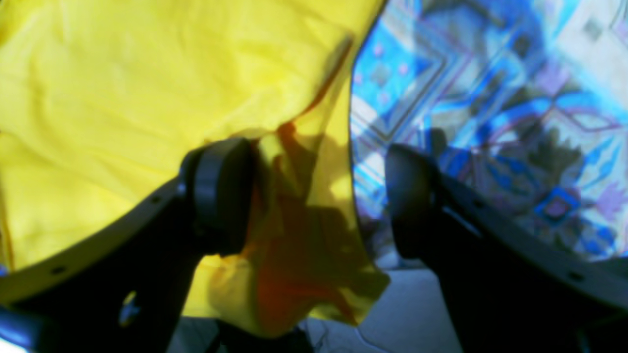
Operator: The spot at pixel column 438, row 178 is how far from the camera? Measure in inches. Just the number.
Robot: 3
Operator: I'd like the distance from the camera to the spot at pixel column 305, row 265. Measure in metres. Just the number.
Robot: 0.12
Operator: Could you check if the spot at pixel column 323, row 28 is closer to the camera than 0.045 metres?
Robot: Nope
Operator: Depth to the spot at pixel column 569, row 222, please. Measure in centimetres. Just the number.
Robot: 11
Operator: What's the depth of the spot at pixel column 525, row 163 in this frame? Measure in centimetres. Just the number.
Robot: 11
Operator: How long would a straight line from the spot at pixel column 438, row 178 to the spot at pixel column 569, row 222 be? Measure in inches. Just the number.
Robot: 3
